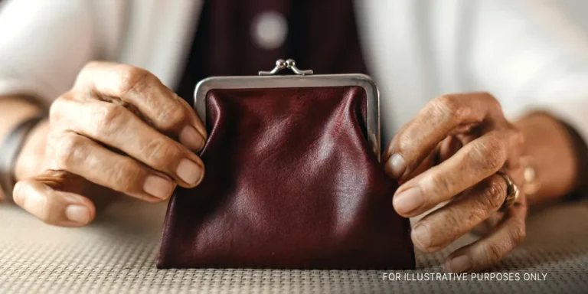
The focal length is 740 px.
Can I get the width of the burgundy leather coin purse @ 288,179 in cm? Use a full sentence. The burgundy leather coin purse @ 288,179 measures 10.0 cm across.
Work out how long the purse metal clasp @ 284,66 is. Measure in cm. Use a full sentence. Tip to tip, the purse metal clasp @ 284,66 measures about 2.6 cm.
